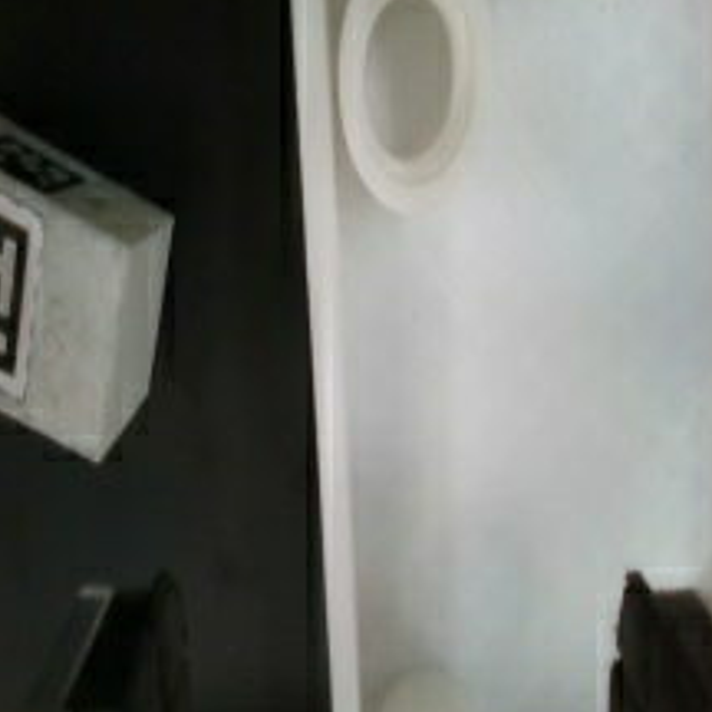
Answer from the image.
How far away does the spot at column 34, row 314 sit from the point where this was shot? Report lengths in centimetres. Estimated at 11.7 centimetres.
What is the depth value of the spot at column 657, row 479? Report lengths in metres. The camera is 0.154 metres from the spot at column 657, row 479.
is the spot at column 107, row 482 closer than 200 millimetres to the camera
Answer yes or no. Yes.
